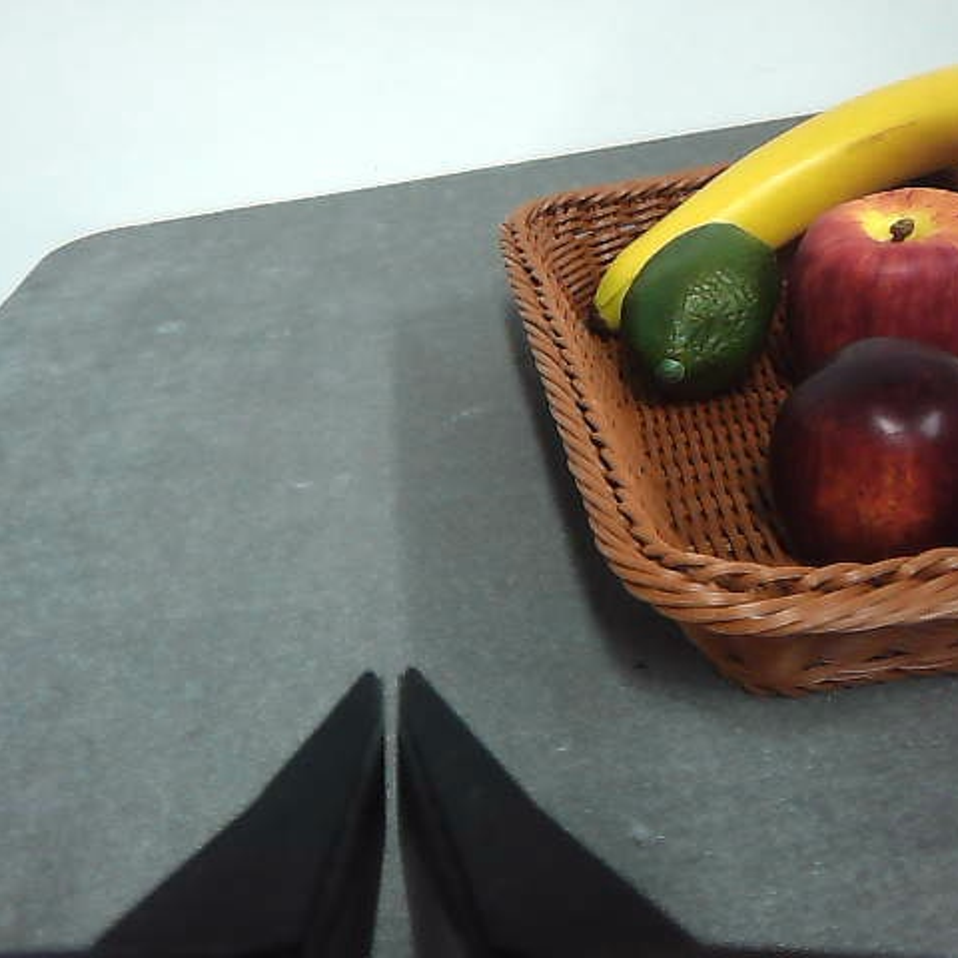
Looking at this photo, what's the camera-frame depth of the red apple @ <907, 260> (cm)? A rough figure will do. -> approx. 30 cm
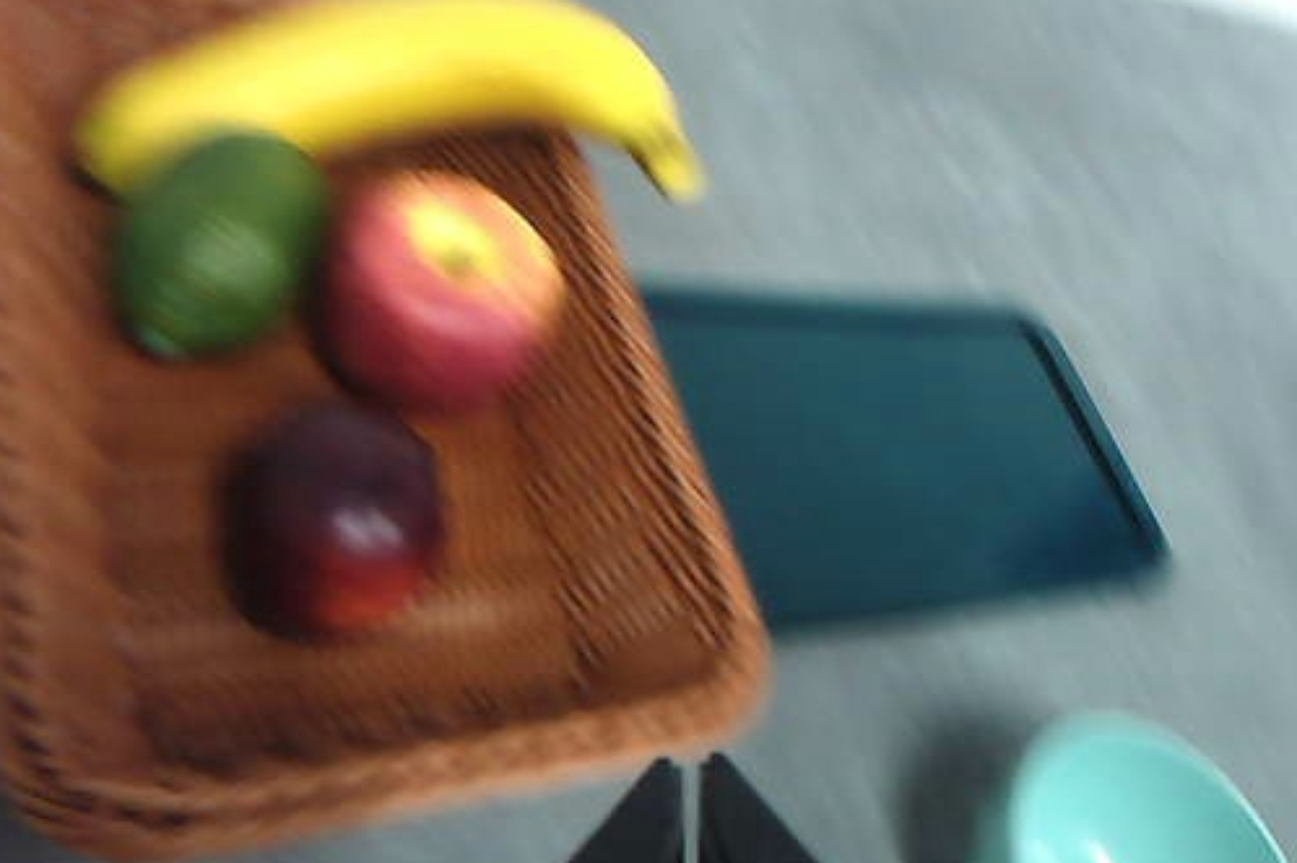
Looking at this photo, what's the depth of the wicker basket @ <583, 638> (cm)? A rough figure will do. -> approx. 38 cm
